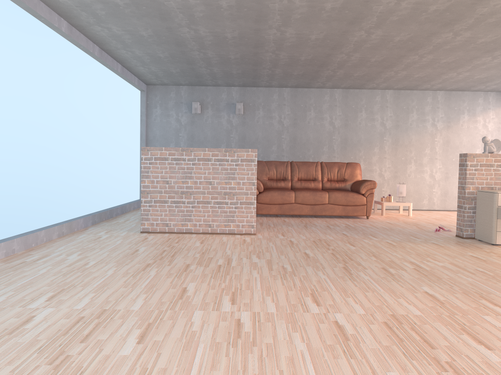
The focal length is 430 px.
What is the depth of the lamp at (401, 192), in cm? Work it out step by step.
Opposite edges: (401, 183), (400, 201)
Real size ≈ 34.1 cm
Size in pixels = √((401 - 400)² + (201 - 183)²) = 18 px
Distance = focal length × real size / size in pixels = 430 × 34.1 / 18 = 814.6 cm
